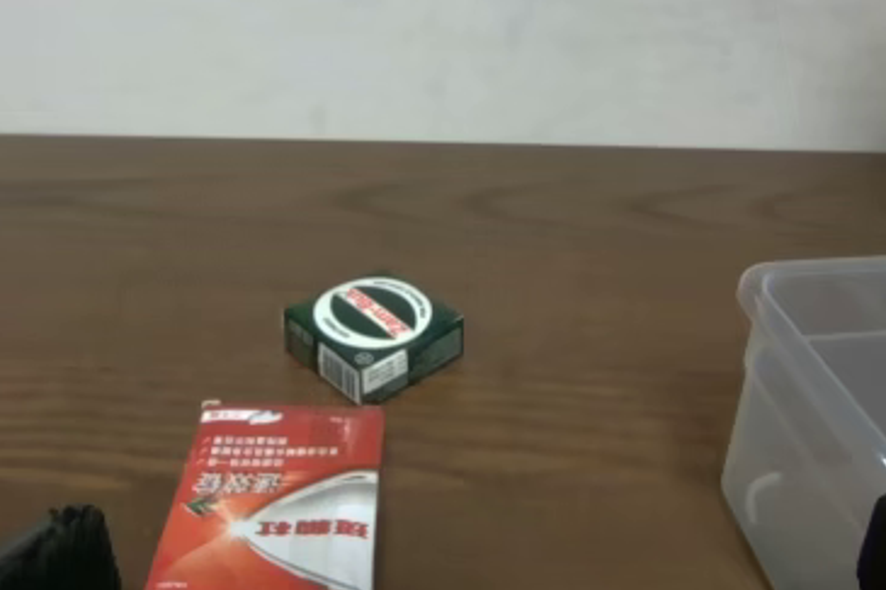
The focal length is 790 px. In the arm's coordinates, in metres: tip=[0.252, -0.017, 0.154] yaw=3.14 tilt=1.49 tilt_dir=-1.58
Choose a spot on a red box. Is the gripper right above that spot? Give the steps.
Red box: at (260, 571)
Going straight down, the gripper lands: below the image
Gap right in the image ≈ -0.056 m
Gap up in the image ≈ 0.098 m
Image right, in the arm's axes = (cos(yaw), sin(yaw)) = (cos(3.14), sin(3.14)) = (-1.000, 0.002)
Image up, in the arm's axes = (-sin(yaw), cos(yaw)) = (-0.002, -1.000)
Move = gap right × image right + gap up × image up = -0.056 × (-1.000, 0.002) + 0.098 × (-0.002, -1.000) = (0.056, -0.098) m
New position = tip + move = (0.252, -0.017) + (0.056, -0.098) = (0.308, -0.115) m
Length of the move = √(0.056² + (-0.098)²) = 0.113 m
Lined up (within 0.02 m)? 0.113 ≥ 0.02, so no
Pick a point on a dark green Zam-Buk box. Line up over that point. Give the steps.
Dark green Zam-Buk box: at (375, 333)
Going straight down, the gripper lands: below the image
Gap right in the image ≈ -0.033 m
Gap up in the image ≈ 0.230 m
Image right, in the arm's axes = (cos(yaw), sin(yaw)) = (cos(3.14), sin(3.14)) = (-1.000, 0.002)
Image up, in the arm's axes = (-sin(yaw), cos(yaw)) = (-0.002, -1.000)
Move = gap right × image right + gap up × image up = -0.033 × (-1.000, 0.002) + 0.230 × (-0.002, -1.000) = (0.033, -0.230) m
New position = tip + move = (0.252, -0.017) + (0.033, -0.230) = (0.285, -0.247) m
Length of the move = √(0.033² + (-0.230)²) = 0.232 m
Already lined up (within 0.02 m)? 0.232 ≥ 0.02, so no
